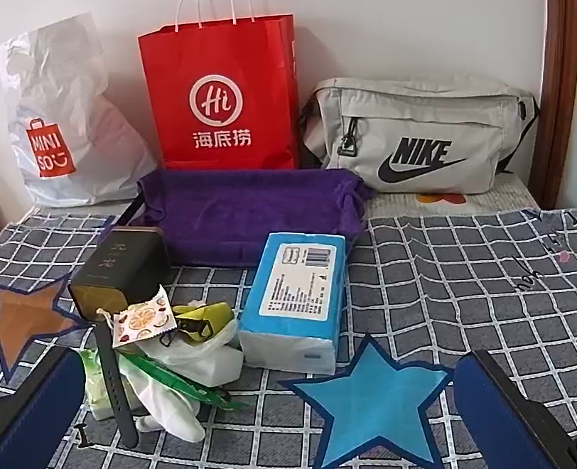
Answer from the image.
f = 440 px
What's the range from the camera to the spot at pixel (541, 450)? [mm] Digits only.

67

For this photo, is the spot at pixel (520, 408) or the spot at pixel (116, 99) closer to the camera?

spot at pixel (520, 408)

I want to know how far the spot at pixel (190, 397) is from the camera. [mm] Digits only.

353

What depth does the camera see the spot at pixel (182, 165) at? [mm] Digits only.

738

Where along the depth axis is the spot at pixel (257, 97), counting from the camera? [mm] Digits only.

657

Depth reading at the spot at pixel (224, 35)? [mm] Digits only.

605

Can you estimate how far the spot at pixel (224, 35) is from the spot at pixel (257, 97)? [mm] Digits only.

112

